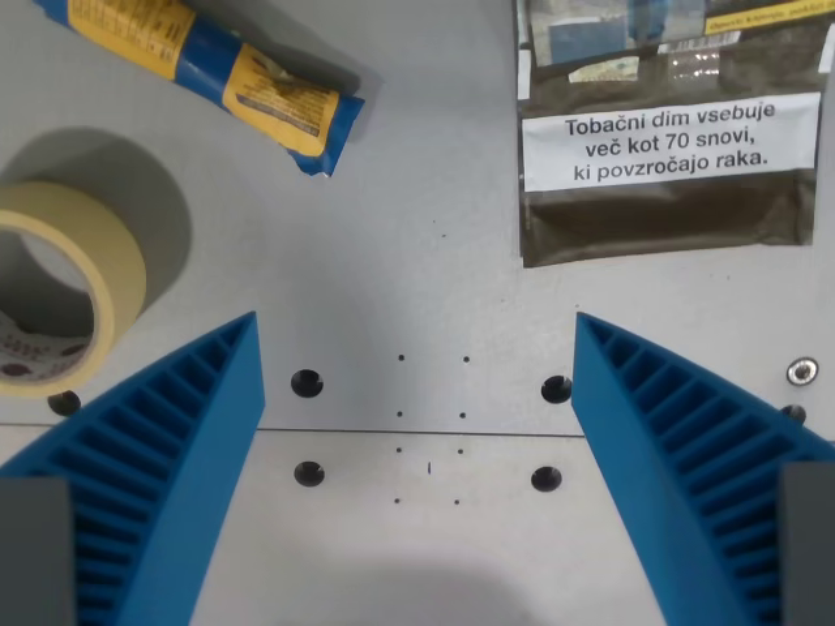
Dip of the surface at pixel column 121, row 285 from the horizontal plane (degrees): 89
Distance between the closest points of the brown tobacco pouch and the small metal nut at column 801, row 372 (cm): 7.1
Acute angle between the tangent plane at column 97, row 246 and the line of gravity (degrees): 1
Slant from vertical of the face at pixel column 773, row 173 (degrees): 84
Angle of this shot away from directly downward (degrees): 24
